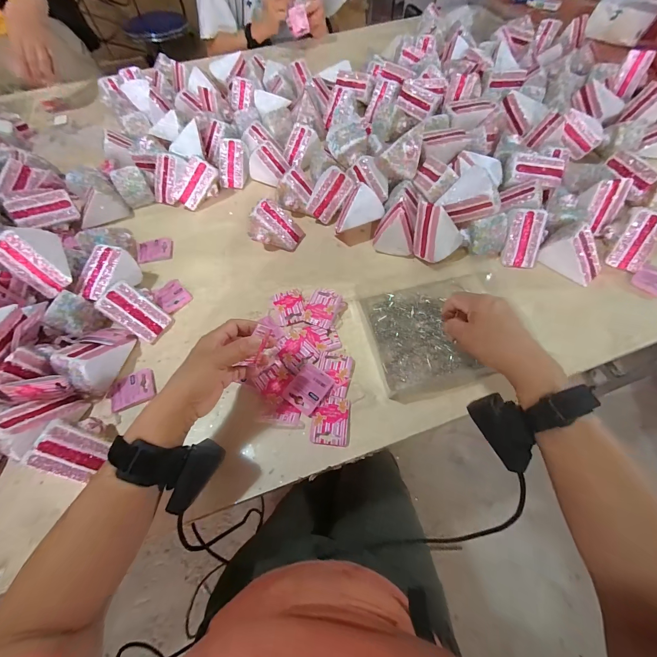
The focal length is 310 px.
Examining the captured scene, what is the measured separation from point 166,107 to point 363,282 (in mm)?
584

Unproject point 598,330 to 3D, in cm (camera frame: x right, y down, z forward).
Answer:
(40.6, 0.2, 46.8)

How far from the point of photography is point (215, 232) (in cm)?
56.5

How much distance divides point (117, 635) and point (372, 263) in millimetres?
1004

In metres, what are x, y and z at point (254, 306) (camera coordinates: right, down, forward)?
(-0.117, -0.034, 0.495)

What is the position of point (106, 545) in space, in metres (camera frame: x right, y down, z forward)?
(-0.189, 0.185, 0.265)

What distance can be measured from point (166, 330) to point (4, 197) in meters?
0.359

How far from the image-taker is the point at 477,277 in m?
0.512

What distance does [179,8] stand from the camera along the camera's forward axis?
1.475 meters

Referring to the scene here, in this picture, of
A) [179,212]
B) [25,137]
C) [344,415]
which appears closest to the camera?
[344,415]

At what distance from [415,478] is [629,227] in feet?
2.634

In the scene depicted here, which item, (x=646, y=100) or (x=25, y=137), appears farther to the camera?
(x=25, y=137)

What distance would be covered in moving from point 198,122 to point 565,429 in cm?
78.6

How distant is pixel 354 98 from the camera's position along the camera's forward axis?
69.6 centimetres

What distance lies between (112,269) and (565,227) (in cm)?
69.8

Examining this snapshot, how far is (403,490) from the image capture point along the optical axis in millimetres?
575

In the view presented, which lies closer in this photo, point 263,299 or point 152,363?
point 152,363

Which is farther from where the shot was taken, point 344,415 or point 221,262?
point 221,262

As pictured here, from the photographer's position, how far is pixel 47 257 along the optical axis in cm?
40.0

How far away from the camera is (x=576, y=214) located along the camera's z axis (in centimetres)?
50.5

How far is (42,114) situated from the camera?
0.760 meters

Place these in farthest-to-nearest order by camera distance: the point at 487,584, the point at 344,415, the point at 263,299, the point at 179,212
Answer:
the point at 487,584 → the point at 179,212 → the point at 263,299 → the point at 344,415

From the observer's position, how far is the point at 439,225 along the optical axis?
1.506ft
